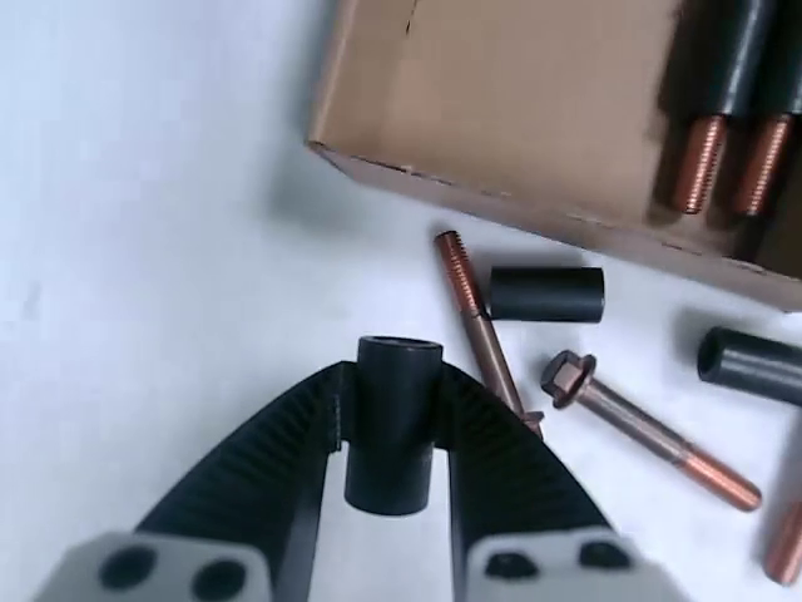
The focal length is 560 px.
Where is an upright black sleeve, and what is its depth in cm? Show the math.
Location: (391, 433)
Edge pixels: (353, 421), (435, 432)
Size in the image = sqrt((435 - 353)^2 + (432 - 421)^2) = 83 px
Physical size ≈ 1.9 cm
Distance from the camera = focal length * physical size / size in the image = 560 * 1.9 / 83 = 12.8 cm
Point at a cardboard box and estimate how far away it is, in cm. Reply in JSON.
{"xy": [526, 113], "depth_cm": 19.0}
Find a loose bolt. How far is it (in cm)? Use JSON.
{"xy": [479, 324], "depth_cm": 18.7}
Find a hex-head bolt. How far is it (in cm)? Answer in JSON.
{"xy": [652, 433], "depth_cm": 17.7}
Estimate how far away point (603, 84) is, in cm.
18.6
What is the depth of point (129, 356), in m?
0.210
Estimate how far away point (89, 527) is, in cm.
21.6
